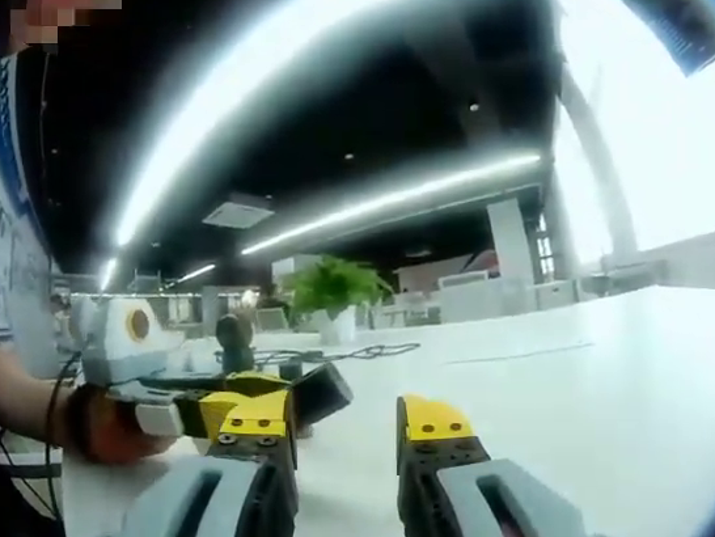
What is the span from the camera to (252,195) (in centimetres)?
353.3

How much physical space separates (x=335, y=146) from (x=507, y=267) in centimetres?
340.1

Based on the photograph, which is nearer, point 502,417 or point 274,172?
point 502,417

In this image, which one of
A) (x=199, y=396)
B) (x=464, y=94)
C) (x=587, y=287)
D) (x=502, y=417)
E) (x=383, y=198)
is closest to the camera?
(x=199, y=396)

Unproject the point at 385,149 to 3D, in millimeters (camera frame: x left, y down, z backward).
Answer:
(-325, -1360, -2979)

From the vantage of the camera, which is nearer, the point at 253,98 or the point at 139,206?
the point at 253,98

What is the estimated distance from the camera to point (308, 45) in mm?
1533

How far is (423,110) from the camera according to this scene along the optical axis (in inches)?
93.41

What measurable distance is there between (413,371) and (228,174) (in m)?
3.260

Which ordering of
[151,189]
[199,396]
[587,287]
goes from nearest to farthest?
[199,396] < [587,287] < [151,189]

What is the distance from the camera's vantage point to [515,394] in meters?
0.267

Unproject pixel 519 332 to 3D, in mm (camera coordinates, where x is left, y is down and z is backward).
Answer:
(-399, 158, -591)

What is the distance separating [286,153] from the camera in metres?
2.817

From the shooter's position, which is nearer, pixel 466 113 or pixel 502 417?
pixel 502 417

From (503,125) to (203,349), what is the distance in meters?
3.366

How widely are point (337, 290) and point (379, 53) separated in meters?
1.924

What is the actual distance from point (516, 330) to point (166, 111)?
2.836m

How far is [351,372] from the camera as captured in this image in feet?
1.720

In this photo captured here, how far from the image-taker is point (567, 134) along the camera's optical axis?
194.3cm

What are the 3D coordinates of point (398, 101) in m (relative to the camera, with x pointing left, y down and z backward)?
(-0.387, -1.559, -2.243)

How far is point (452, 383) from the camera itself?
1.201 feet

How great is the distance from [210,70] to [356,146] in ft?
5.809

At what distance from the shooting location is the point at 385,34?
59.44 inches
